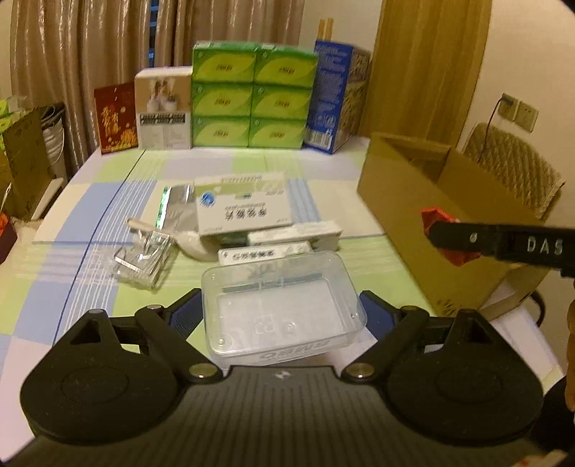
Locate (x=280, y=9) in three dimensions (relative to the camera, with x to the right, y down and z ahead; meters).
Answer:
(-0.017, -1.209, 1.116)

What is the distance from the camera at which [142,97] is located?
478 mm

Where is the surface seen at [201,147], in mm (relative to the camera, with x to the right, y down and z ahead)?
(-193, -194, 595)

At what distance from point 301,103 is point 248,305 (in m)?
0.54

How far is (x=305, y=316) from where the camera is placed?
130mm

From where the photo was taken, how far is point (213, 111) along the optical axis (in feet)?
1.78

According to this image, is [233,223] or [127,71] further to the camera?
[127,71]

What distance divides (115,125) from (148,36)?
3.181 ft

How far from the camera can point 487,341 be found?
6.6cm

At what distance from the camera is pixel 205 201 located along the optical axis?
1.033 feet

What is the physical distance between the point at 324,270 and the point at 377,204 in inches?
13.17

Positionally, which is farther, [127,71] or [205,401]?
[127,71]

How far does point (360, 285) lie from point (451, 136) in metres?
0.91

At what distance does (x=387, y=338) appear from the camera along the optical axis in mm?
75

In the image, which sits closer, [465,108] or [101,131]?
[101,131]

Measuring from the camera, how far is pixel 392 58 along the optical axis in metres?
0.65

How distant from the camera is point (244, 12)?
1062 millimetres

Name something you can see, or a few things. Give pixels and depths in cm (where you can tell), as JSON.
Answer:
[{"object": "silver blister sheet", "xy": [176, 204], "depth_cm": 35.2}, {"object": "blue carton", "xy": [332, 96], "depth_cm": 56.1}, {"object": "white box", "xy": [164, 107], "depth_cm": 50.5}, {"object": "clear plastic tray", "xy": [283, 305]}, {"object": "table", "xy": [107, 200], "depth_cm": 40.0}]
